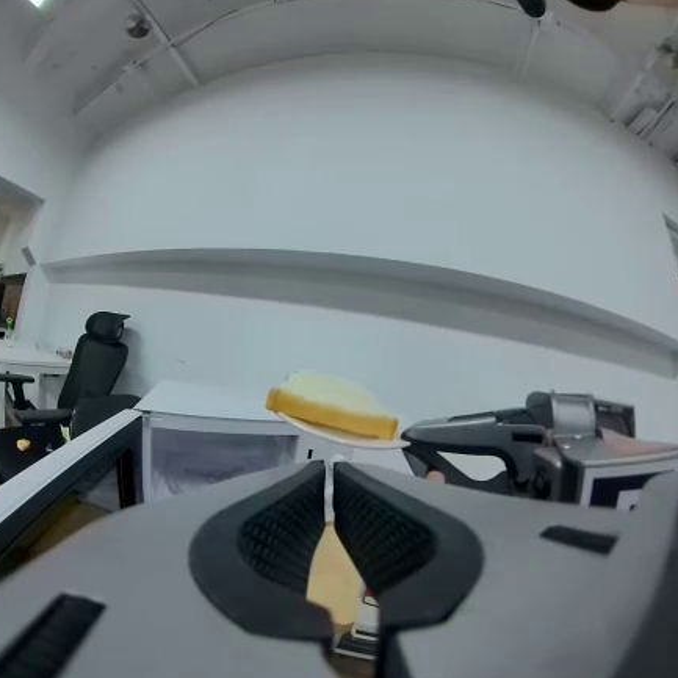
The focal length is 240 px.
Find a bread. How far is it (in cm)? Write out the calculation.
Pixel: (334, 407)
Edges: (274, 386), (397, 423)
Span in the image = sqrt((397 - 274)^2 + (423 - 386)^2) = 128 px
Real span ≈ 10.5 cm
Depth = focal length * real span / span in the image = 240 * 10.5 / 128 = 19.7 cm
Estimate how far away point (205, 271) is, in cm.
108.4
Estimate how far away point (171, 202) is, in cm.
99.9
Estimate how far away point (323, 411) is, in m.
0.182
